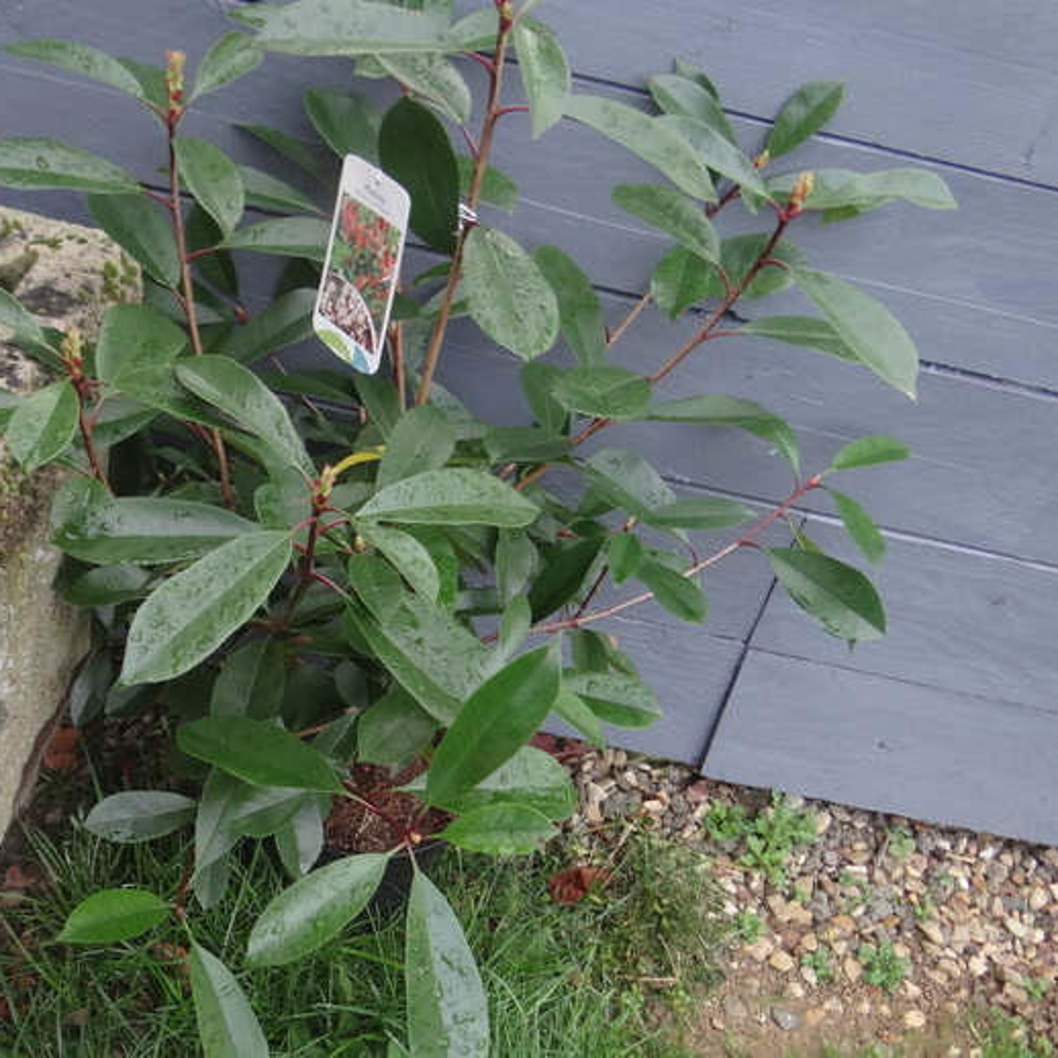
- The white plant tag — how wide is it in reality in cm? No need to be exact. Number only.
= 4
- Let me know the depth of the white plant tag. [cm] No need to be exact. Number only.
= 90
